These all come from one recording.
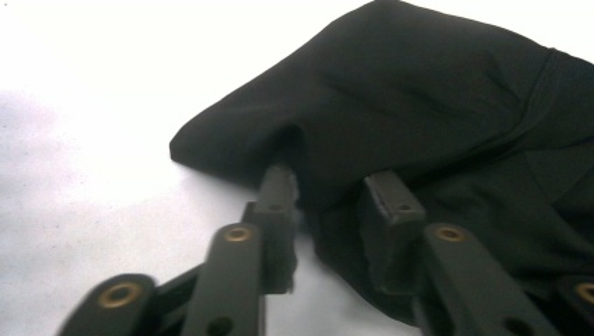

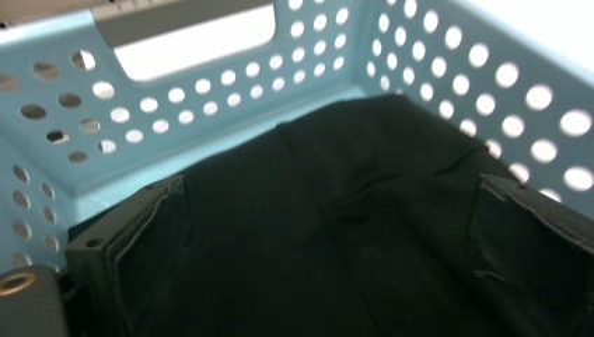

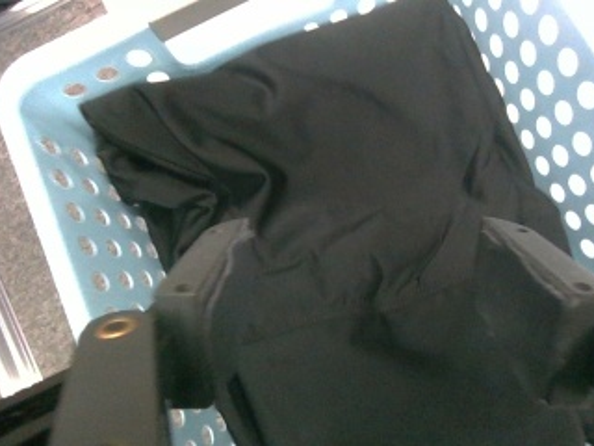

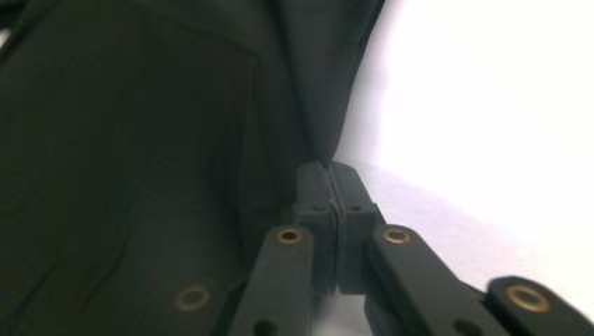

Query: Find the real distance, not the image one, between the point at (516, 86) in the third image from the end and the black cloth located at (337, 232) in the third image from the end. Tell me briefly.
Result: 101 mm
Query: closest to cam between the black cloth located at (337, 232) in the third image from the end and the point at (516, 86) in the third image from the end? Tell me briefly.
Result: The point at (516, 86) in the third image from the end, it seems.
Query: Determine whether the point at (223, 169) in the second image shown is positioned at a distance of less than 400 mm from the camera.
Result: yes
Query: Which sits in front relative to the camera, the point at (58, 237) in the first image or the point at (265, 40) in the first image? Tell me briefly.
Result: The point at (58, 237) in the first image, I think.
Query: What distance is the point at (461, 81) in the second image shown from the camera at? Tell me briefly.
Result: Close to 142 mm.
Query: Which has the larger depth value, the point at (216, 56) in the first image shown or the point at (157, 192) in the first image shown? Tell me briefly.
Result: The point at (216, 56) in the first image shown is further away.
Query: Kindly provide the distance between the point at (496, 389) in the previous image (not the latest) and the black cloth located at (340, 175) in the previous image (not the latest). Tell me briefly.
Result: 129 mm
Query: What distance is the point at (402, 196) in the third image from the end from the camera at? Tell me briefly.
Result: 163 mm from the camera.
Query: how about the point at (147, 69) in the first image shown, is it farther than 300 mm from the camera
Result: no
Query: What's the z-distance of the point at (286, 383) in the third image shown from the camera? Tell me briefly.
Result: Its depth is about 198 mm.
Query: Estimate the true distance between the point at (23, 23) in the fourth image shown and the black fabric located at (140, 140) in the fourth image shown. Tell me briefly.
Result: Estimated: 114 mm.
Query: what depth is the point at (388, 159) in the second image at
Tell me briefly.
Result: The camera is 172 mm from the point at (388, 159) in the second image.
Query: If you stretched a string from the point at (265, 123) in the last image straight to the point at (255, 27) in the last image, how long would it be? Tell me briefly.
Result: That's roughly 56 mm.
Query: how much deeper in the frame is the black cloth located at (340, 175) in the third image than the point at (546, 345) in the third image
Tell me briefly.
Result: About 127 mm.
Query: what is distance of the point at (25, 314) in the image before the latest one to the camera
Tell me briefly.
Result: I'd estimate 942 mm.
